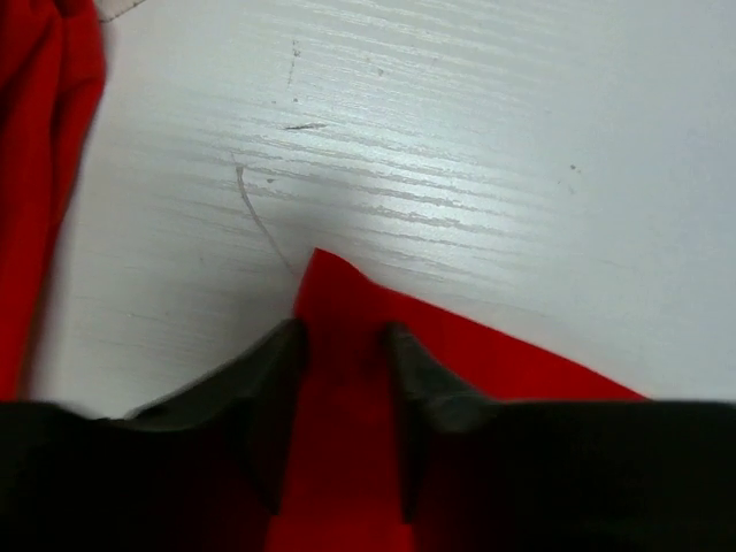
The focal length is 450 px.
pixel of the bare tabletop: (483, 138)
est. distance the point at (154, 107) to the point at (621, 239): 16.2 cm.
